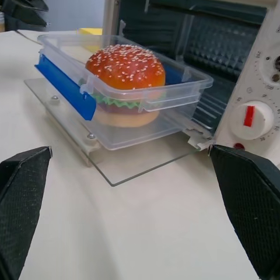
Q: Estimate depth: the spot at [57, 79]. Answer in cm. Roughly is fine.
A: 26 centimeters
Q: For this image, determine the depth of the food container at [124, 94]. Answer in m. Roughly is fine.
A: 0.20 meters
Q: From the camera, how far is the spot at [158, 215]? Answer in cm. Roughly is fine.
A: 22 centimeters
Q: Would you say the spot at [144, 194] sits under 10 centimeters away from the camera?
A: No
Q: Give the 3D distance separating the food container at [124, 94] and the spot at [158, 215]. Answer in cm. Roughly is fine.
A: 12 centimeters
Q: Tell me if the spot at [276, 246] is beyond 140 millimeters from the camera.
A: No
